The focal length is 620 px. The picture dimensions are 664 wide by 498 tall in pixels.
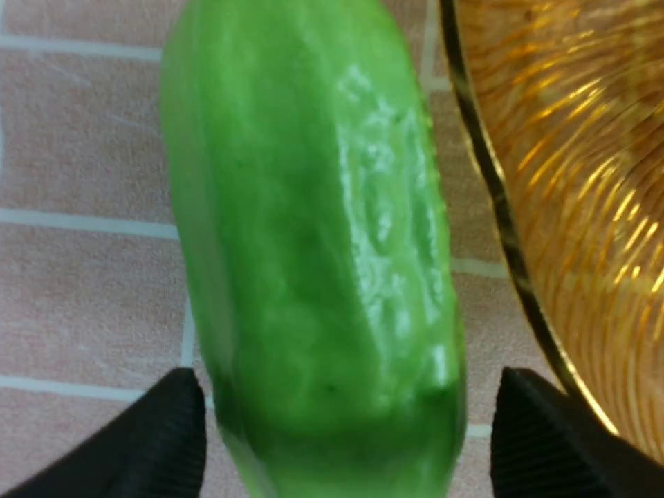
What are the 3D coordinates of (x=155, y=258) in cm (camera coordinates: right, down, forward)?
(-4.2, 0.2, 14.9)

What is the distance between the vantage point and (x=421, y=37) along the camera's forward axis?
0.147 meters

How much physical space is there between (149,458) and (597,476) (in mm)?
59

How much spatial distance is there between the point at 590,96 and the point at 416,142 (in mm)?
63

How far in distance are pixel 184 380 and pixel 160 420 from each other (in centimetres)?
1.4

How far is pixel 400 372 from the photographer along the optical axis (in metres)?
0.099

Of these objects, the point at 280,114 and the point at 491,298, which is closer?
the point at 280,114

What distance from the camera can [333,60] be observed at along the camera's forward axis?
9.4 cm

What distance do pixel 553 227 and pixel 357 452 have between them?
0.074 metres

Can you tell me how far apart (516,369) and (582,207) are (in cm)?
5.2

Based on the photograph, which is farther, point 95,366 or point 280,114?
point 95,366

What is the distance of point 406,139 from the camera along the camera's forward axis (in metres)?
0.099

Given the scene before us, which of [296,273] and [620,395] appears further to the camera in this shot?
[620,395]

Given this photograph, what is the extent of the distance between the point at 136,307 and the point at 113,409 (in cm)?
2.5

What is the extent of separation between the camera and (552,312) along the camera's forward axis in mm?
148

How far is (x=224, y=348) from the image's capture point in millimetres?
107

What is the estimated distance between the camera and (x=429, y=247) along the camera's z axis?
0.336 ft

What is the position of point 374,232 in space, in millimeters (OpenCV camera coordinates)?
(7, -3, 97)

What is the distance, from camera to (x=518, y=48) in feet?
0.444

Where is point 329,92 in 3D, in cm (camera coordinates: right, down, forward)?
(0.0, -2.3, 9.4)

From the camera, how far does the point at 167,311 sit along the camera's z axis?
14.9cm
